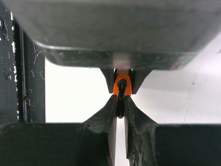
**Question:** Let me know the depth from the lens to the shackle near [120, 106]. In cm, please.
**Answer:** The shackle near [120, 106] sits about 14.2cm away.

